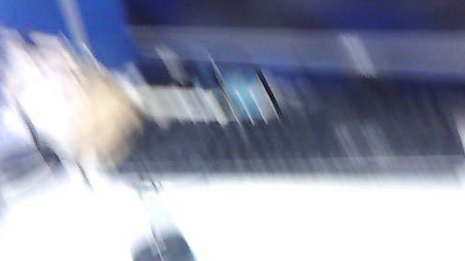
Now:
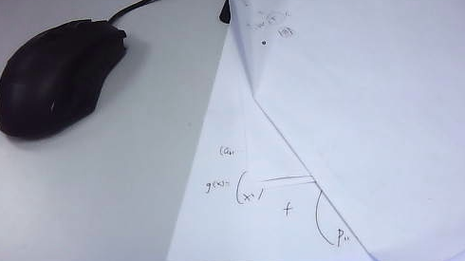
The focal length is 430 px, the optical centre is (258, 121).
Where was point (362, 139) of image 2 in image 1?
out of view
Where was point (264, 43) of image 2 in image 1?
out of view
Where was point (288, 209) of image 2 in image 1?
out of view
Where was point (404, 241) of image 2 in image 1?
out of view
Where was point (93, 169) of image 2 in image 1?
out of view
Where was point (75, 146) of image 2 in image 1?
out of view
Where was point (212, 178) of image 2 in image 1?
out of view
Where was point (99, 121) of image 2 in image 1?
out of view
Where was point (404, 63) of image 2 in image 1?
out of view
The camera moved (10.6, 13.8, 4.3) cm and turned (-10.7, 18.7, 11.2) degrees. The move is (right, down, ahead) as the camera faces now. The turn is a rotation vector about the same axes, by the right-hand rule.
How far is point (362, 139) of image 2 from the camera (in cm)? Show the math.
In image 1: out of view, so can't triangulate
Depth ≈ 26.4 cm
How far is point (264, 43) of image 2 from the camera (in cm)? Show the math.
In image 1: out of view, so can't triangulate
Depth ≈ 34.3 cm
